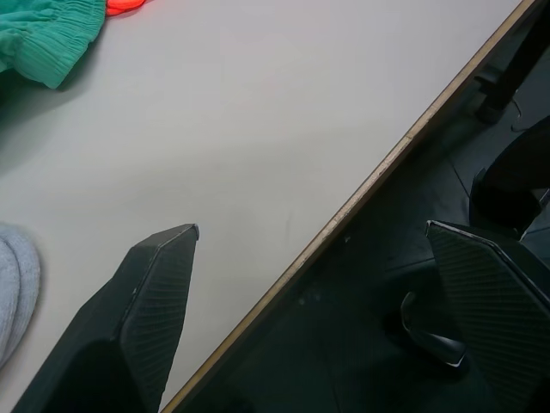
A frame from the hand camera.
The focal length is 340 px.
### What's the depth to the spot at x=195, y=202?
17.7 cm

### For the log: distance between the spot at x=225, y=180 and the spot at x=546, y=286?
14.4 cm

### Which one is less deep in the scene, the spot at x=304, y=243 or the spot at x=546, y=286?
the spot at x=546, y=286

### Determine whether the spot at x=481, y=234 or the spot at x=225, y=180 is closer to the camera.
the spot at x=481, y=234

### Is the spot at x=120, y=297 set back farther from the camera than the spot at x=186, y=374? (Y/N)
N

